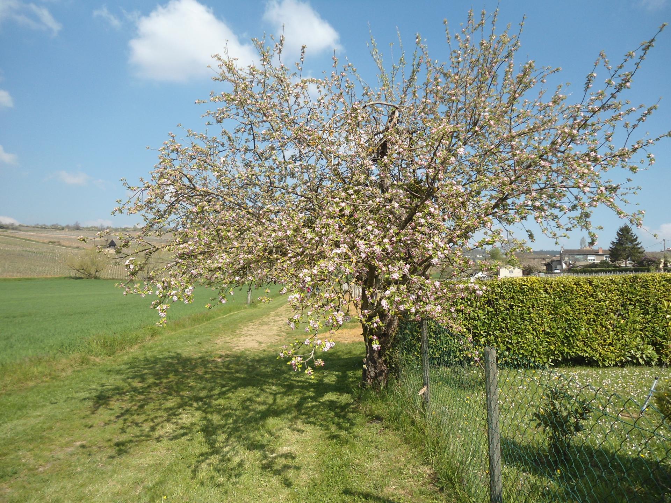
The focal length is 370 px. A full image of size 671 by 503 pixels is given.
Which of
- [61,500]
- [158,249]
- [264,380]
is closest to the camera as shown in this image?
[61,500]

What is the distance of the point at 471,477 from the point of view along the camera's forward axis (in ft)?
14.8

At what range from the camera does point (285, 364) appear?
1288 cm

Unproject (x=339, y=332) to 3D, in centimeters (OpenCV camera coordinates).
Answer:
(18, 393, 1806)

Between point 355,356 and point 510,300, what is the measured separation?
5442mm

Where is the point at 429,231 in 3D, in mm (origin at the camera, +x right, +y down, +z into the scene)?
(1431, -306, 5695)

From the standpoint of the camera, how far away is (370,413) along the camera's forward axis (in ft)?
24.5

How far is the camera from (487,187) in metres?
6.59

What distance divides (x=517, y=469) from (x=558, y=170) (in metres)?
5.30

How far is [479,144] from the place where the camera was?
24.3ft

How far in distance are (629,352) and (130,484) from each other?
1218cm

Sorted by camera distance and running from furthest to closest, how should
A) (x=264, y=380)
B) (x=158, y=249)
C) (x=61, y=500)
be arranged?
1. (x=264, y=380)
2. (x=158, y=249)
3. (x=61, y=500)

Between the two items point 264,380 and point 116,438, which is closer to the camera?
point 116,438

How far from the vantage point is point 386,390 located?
7762 mm

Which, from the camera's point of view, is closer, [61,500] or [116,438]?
[61,500]

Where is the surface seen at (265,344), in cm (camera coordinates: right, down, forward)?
(-313, 415, 1669)

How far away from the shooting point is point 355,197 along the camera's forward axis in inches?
242

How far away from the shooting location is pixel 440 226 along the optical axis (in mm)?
5625

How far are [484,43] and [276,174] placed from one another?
4968mm

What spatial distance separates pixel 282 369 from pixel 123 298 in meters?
33.0

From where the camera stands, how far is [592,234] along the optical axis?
717 cm

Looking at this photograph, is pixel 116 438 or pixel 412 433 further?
pixel 116 438

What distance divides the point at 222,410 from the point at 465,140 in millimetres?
7814
